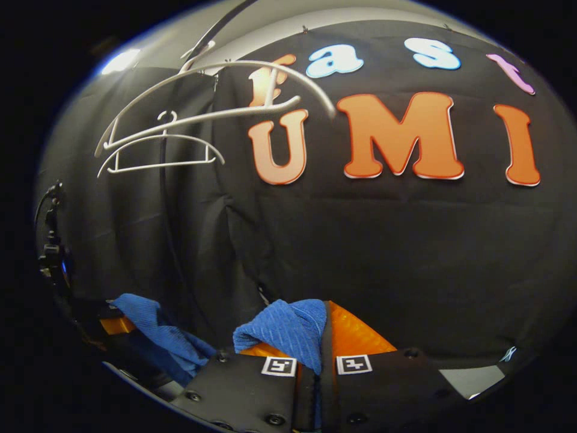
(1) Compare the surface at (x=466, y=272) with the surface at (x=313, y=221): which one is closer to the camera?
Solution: The surface at (x=466, y=272).
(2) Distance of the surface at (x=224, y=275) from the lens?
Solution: About 97.5 centimetres.
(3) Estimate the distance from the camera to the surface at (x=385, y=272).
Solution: About 53.9 centimetres.
